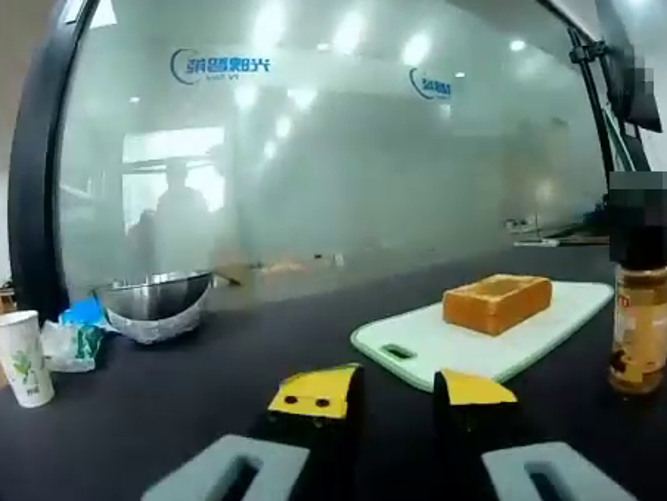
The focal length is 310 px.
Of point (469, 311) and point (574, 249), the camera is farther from point (574, 249).
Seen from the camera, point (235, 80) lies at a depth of 61 centimetres.
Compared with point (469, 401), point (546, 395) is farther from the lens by 6 centimetres.
